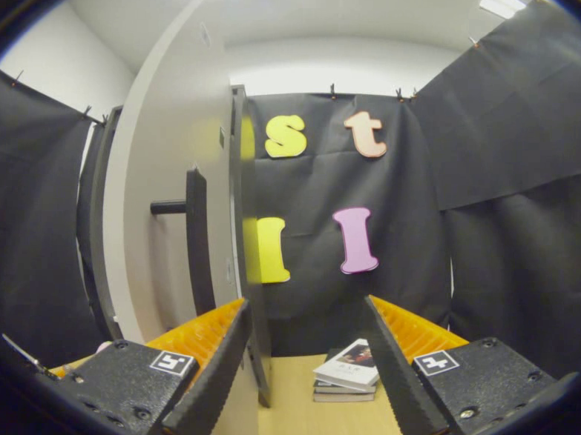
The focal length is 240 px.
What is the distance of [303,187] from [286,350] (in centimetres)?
77.3

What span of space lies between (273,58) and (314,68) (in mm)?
299

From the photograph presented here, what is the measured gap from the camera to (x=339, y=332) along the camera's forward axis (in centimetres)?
82.6

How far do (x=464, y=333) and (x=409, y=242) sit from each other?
523 mm

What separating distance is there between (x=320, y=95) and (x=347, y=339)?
1.27 m

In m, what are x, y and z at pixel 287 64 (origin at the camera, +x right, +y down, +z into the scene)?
(-0.035, -1.031, 1.137)

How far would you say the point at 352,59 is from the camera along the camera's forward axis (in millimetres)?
1091

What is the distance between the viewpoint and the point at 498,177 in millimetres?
519

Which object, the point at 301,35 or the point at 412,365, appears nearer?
the point at 412,365

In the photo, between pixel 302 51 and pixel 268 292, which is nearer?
pixel 268 292

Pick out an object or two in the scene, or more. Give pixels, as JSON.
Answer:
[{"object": "dark bar handle", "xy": [197, 233]}, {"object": "wooden table", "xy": [303, 430]}]

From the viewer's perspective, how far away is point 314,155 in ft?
3.23

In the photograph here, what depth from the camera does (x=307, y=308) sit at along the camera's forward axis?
85.4cm

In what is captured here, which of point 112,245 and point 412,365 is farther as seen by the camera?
point 112,245

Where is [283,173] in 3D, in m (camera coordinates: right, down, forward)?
(-0.029, -0.209, 0.970)

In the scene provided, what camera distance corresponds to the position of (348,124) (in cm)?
97.3

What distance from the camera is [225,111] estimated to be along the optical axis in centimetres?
39.2

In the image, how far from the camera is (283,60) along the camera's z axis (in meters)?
1.15
